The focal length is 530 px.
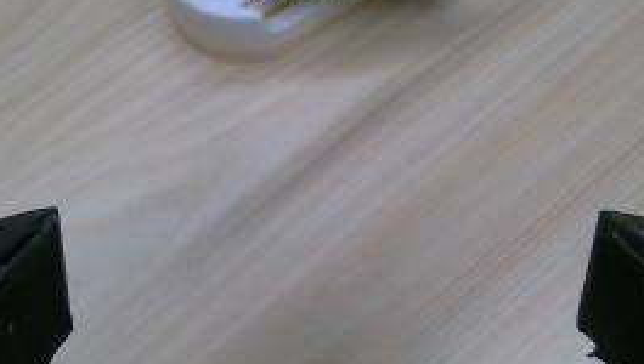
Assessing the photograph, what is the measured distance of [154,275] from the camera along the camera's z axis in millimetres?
181

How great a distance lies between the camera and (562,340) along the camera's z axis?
7.24 inches

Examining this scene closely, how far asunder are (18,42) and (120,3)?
46mm

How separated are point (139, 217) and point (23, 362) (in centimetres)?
12.0

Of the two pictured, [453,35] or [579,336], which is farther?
[453,35]

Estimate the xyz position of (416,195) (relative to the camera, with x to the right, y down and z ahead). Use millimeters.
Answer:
(35, 5, 201)

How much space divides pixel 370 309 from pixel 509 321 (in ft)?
0.155

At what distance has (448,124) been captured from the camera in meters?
0.214

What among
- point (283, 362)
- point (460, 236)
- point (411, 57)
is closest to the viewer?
point (283, 362)

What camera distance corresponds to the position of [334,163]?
0.203 meters

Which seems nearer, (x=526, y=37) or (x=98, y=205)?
(x=98, y=205)

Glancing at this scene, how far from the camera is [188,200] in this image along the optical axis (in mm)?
193

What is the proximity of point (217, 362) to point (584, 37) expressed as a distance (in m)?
0.201

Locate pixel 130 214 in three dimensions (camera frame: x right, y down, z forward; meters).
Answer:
(-0.071, 0.012, 0.189)

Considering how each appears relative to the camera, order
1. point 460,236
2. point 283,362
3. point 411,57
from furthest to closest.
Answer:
point 411,57, point 460,236, point 283,362

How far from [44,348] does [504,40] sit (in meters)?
0.214

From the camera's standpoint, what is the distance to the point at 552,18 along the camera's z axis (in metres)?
0.239

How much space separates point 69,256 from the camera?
181 millimetres

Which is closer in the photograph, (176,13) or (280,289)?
(280,289)

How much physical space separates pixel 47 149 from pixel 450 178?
6.11 inches

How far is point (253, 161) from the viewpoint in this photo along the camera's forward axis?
20.1 centimetres

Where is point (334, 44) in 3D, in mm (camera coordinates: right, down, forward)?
(5, -57, 225)

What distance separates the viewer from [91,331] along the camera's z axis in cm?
17.1
